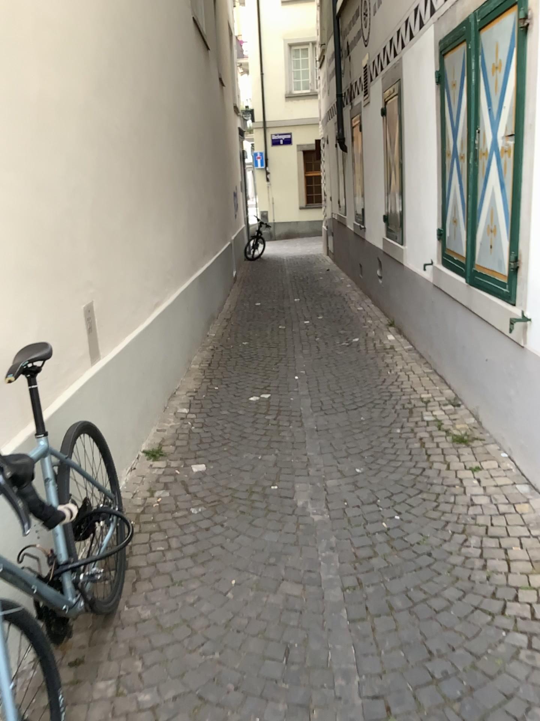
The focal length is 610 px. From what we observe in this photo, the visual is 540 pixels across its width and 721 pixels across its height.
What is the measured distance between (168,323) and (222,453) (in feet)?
4.29

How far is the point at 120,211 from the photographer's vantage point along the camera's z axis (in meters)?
3.54

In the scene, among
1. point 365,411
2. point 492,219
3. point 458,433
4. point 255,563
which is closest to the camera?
point 255,563

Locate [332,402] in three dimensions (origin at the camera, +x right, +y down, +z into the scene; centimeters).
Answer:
(44, 32, 442)

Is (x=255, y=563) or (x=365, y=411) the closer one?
(x=255, y=563)

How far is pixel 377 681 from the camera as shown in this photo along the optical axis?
6.22ft

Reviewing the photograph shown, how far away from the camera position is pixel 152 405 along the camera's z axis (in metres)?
4.05

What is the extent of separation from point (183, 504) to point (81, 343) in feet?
3.05

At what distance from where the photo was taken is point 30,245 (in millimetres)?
2316

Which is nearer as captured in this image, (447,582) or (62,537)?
(62,537)

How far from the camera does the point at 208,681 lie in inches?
75.1

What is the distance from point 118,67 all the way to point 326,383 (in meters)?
2.66

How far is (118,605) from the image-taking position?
224 cm

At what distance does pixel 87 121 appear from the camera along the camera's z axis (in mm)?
2994

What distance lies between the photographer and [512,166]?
9.84 ft

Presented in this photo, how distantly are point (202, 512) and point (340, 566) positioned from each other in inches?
30.1

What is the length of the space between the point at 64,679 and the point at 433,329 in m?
3.71

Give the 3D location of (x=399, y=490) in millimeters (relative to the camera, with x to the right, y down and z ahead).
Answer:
(648, 664, 3059)

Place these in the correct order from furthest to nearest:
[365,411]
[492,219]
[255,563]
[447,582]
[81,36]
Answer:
[365,411]
[492,219]
[81,36]
[255,563]
[447,582]

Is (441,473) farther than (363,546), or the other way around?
(441,473)

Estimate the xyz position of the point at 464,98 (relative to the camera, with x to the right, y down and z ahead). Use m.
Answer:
(1.15, -1.55, 3.61)

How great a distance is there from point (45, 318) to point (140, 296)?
4.93 ft

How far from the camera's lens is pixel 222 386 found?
4.89 m
